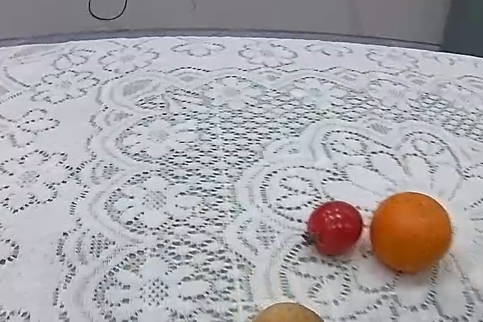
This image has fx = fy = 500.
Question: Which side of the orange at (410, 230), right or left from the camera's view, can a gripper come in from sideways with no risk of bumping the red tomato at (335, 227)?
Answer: Right

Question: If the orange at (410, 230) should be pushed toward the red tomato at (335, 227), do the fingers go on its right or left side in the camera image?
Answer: Right

